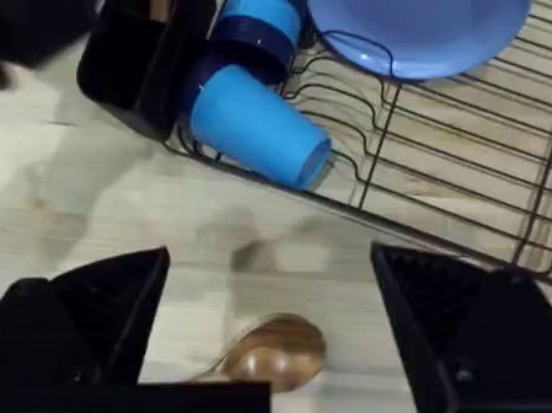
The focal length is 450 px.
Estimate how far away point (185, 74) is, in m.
0.376
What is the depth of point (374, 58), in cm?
43.0
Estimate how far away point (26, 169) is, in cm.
45.6
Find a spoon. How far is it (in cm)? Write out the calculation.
Position in the image: (271, 352)
Endpoints: (244, 333), (284, 391)
Apparent span = √((284 − 244)² + (391 − 333)²) = 70 px
True span ≈ 6.3 cm
Depth = focal length × true span / apparent span = 450 × 6.3 / 70 = 40.5 cm
